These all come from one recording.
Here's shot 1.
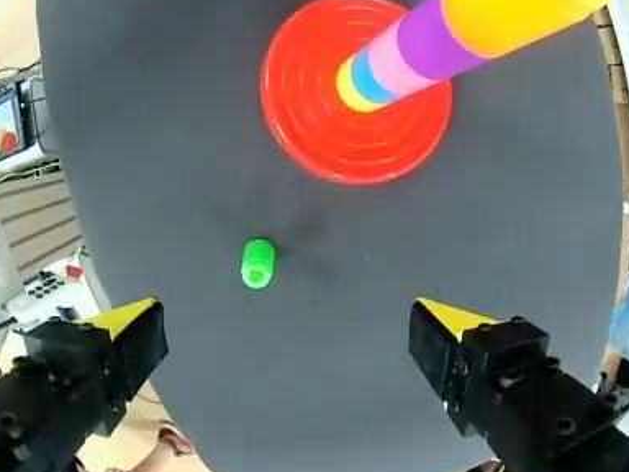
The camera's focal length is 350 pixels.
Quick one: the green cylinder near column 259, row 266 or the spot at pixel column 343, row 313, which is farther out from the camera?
The spot at pixel column 343, row 313 is further away.
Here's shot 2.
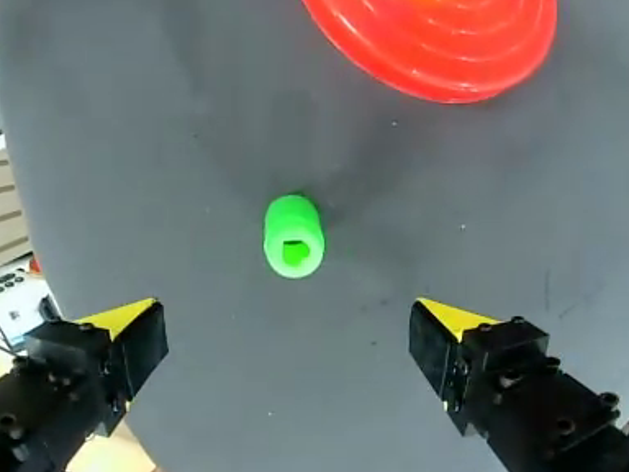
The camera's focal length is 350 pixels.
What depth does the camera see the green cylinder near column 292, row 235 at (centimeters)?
12.8 centimeters or so.
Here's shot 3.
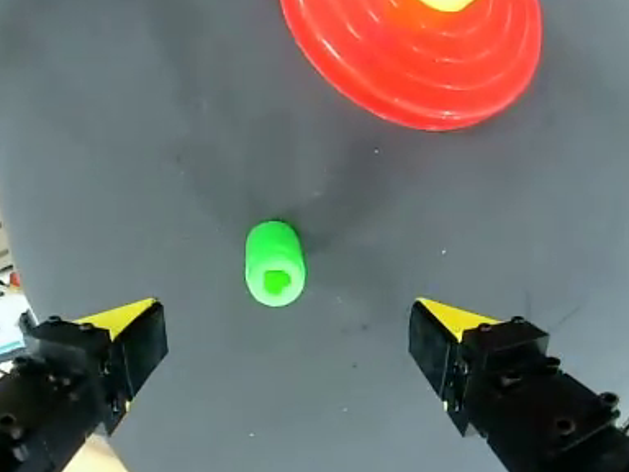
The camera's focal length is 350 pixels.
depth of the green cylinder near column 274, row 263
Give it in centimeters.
I'd say 12.8 centimeters.
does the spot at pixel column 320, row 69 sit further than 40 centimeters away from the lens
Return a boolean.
false
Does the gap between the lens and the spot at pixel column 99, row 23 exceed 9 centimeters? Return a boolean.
true
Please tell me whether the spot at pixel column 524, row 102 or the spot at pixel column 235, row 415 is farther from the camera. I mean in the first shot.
The spot at pixel column 235, row 415 is further away.
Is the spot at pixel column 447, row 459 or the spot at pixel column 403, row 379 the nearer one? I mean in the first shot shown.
The spot at pixel column 403, row 379 is closest.
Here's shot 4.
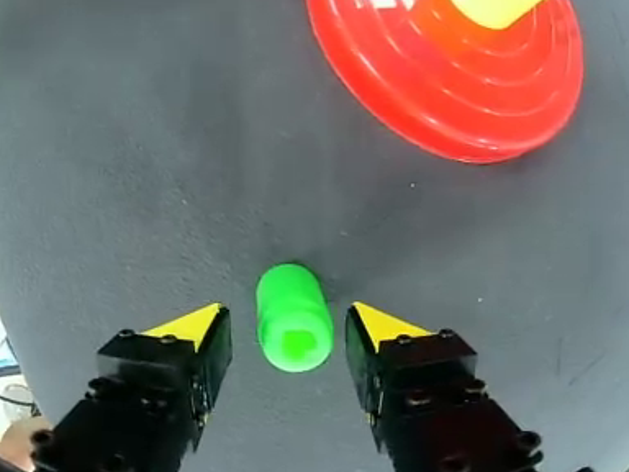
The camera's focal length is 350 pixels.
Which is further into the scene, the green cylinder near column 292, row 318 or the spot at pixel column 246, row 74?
Probably the spot at pixel column 246, row 74.
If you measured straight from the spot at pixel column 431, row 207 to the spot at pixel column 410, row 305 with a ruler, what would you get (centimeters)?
I get 4.8 centimeters.
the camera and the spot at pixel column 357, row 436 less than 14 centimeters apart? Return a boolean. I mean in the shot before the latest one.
false
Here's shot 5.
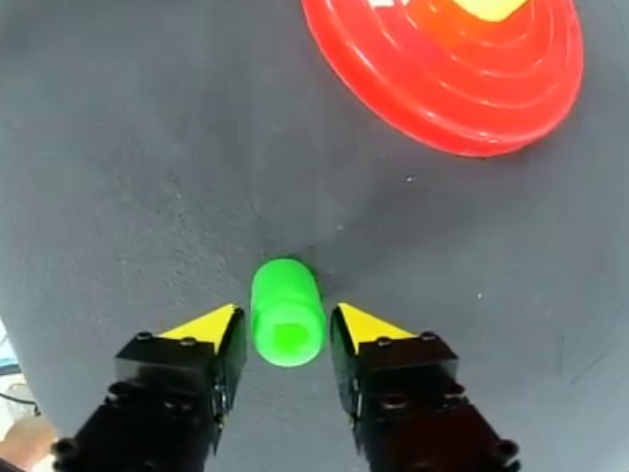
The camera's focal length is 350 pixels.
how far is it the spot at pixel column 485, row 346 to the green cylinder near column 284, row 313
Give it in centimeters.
Around 13.0 centimeters, point to point.
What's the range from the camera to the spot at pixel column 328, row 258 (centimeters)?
Depth: 15.3 centimeters.
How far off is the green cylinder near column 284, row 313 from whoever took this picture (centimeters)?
Roughly 10.2 centimeters.
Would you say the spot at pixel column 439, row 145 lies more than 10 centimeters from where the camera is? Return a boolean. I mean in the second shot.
true
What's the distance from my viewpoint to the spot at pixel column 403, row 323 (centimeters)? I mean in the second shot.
It's roughly 20.6 centimeters from the lens.
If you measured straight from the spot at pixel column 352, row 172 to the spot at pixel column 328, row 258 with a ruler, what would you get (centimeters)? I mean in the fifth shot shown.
Looks like 3.9 centimeters.
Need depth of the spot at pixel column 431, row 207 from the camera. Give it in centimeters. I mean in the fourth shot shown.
Roughly 15.6 centimeters from the viewpoint.
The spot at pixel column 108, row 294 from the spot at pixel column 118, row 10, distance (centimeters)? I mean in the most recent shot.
~14.4 centimeters
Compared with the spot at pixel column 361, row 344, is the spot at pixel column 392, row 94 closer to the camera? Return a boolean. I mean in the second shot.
true
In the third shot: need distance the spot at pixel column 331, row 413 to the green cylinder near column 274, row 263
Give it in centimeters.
14.5 centimeters
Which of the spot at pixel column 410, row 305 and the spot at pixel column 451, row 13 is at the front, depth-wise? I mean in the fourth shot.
The spot at pixel column 451, row 13, I think.
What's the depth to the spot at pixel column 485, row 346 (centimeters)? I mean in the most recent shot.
Depth: 16.9 centimeters.
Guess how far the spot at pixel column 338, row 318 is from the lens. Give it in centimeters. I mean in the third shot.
It's about 19.8 centimeters away.
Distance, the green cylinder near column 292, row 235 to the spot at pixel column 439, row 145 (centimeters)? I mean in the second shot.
Roughly 10.4 centimeters.
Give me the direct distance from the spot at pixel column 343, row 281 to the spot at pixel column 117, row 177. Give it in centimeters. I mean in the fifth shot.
It comes to 11.4 centimeters.
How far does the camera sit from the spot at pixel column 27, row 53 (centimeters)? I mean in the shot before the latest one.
Approximately 12.2 centimeters.
